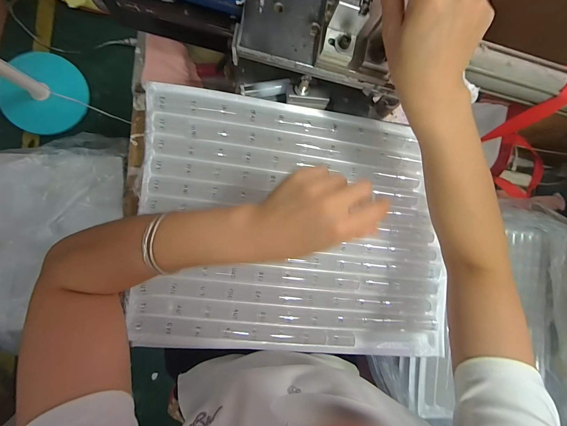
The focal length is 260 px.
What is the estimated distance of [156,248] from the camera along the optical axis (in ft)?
0.726

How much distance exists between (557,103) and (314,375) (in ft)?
1.640

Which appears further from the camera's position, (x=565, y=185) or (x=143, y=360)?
(x=565, y=185)

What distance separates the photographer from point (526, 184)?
0.705 m

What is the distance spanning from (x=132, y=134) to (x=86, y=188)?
1.127ft

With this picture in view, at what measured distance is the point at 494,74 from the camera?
1.169ft

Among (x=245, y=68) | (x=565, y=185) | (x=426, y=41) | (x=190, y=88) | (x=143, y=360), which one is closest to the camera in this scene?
(x=426, y=41)

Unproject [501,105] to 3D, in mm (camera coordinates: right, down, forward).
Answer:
(538, -264, 652)

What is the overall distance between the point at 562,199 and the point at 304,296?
89.6cm

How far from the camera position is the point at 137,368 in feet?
1.490

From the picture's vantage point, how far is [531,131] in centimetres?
68.9

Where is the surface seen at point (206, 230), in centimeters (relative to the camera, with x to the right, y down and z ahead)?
(-6.5, 1.5, 22.4)

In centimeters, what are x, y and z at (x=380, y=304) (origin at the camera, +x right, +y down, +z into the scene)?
(14.3, 13.5, 39.1)

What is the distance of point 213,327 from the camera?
1.182ft

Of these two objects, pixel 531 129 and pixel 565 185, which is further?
pixel 565 185

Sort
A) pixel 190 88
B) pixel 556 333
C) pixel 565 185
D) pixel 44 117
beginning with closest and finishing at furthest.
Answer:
1. pixel 190 88
2. pixel 556 333
3. pixel 565 185
4. pixel 44 117

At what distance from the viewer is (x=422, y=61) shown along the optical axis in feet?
0.690

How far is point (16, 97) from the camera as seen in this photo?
2.881ft

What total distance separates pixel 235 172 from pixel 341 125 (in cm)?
16.0

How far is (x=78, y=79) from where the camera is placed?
36.65 inches

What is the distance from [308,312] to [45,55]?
120.4 cm

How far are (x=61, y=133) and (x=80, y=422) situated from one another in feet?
3.571

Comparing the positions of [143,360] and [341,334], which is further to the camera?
[143,360]
